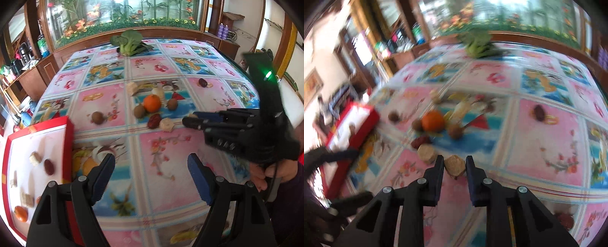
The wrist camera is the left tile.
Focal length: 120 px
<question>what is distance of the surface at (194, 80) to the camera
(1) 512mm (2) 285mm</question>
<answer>2</answer>
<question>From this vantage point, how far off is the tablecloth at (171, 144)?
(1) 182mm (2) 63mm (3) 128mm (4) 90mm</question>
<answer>1</answer>
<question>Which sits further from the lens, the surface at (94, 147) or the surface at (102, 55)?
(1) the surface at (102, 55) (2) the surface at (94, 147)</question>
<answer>1</answer>
